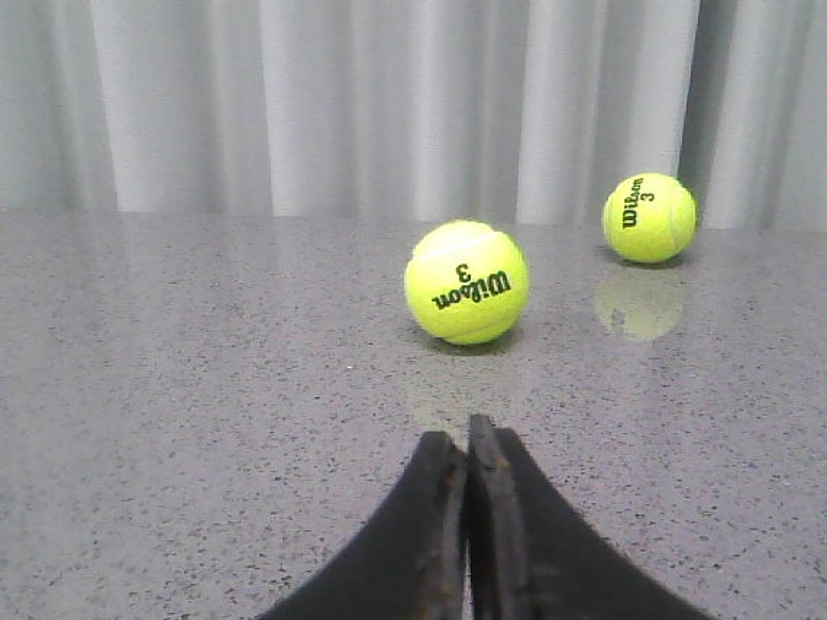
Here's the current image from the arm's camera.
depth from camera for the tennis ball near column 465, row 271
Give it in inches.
~14.3 in
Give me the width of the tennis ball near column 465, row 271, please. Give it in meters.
~0.066 m
